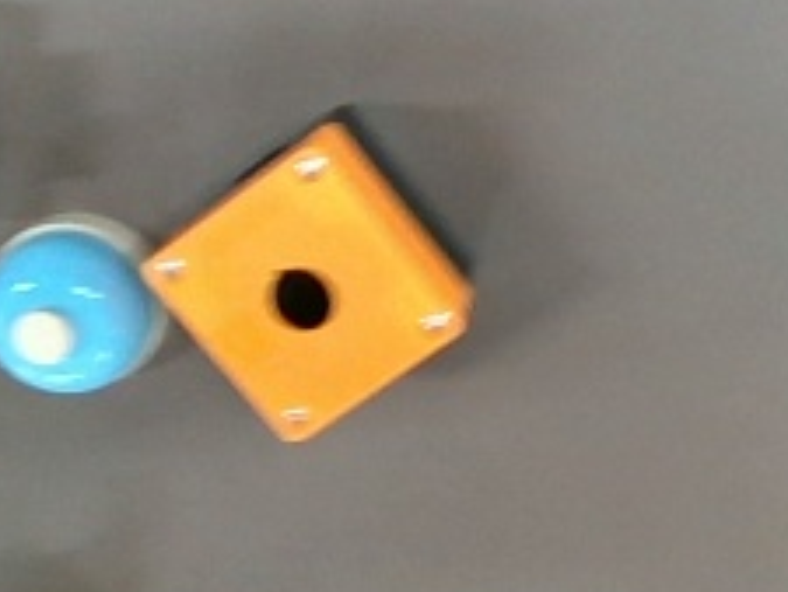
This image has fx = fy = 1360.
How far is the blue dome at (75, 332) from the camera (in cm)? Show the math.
True span ~ 6.1 cm
Edges: (38, 225), (96, 390)
Span in the image = sqrt((96 - 38)**2 + (390 - 225)**2) = 175 px
Depth = focal length * true span / span in the image = 1360 * 6.1 / 175 = 47.4 cm
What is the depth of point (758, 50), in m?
0.47
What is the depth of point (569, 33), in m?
0.47
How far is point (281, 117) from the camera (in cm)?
48.2
